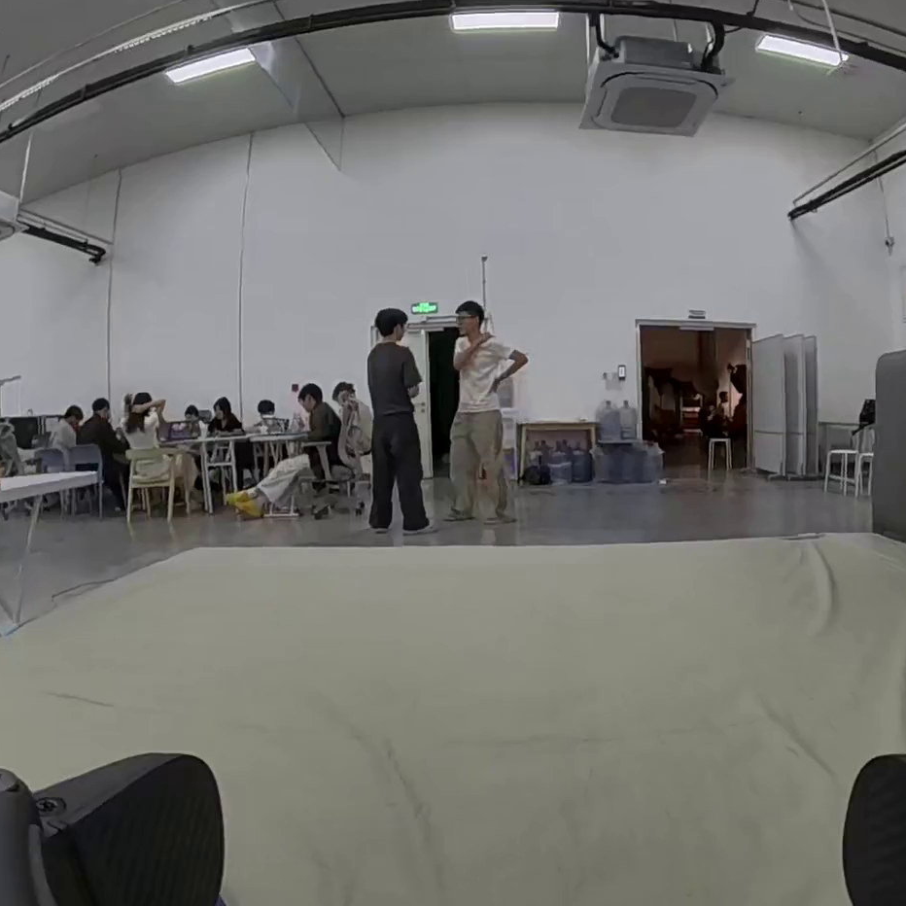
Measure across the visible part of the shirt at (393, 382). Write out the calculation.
True size ≈ 52.1 cm
Endpoints: (391, 343), (396, 414)
Size in the image = sqrt((396 - 391)^2 + (414 - 343)^2) = 71 px
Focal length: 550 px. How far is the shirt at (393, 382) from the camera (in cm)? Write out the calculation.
Distance from the camera = focal length * true size / size in the image = 550 * 52.1 / 71 = 403.6 cm
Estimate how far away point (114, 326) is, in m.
6.79
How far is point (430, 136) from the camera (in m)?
6.62
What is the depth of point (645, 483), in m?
6.47
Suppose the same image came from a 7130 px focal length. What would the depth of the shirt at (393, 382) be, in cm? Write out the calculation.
Distance from the camera = focal length * true size / size in the image = 7130 * 52.1 / 71 = 5232.0 cm
